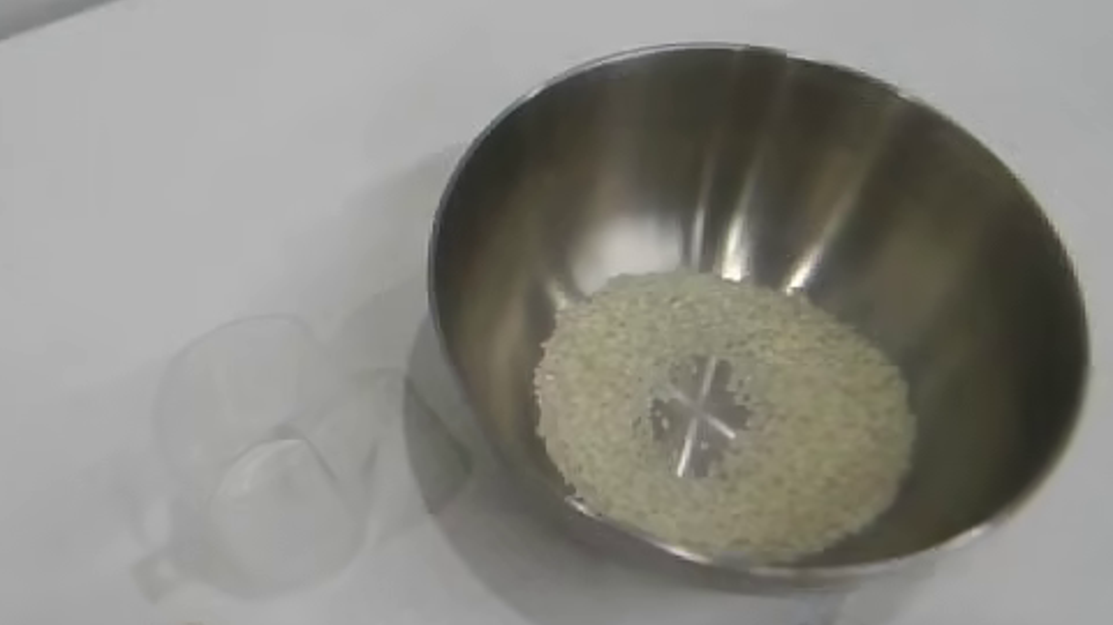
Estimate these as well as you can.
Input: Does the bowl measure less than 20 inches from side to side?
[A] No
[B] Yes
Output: B
